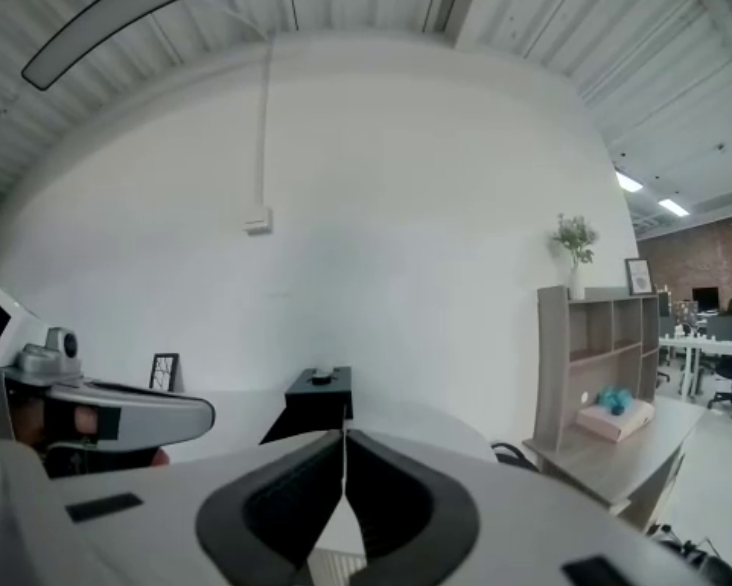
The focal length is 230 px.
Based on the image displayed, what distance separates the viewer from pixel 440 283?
738mm

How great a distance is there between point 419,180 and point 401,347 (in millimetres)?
574

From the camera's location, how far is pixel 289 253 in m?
0.71

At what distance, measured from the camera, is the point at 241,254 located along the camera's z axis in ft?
2.27

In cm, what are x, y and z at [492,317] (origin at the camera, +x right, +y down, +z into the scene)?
(43.4, 7.7, 74.3)

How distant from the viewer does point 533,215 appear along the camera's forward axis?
2.622 ft

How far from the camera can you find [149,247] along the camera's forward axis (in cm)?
66.6

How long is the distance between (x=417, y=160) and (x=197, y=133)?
2.993 feet

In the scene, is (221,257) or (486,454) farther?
(221,257)

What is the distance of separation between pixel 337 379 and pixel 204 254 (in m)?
0.62

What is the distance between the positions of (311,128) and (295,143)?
0.09 meters

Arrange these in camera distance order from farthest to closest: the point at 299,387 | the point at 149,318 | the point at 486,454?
the point at 149,318 > the point at 299,387 > the point at 486,454

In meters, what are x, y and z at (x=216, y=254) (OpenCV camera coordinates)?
(-0.502, -0.138, 0.687)

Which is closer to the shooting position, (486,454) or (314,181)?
(486,454)

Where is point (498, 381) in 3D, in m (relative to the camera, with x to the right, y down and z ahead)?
(0.471, 0.300, 0.725)

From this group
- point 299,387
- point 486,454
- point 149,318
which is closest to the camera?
point 486,454

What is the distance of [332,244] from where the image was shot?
72.2cm

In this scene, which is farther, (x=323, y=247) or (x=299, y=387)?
(x=323, y=247)

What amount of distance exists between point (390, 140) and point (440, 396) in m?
0.91

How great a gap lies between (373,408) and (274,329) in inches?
15.24

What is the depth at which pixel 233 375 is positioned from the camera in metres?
0.65

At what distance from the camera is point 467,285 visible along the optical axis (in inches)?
29.37

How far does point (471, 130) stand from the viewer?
0.82 m
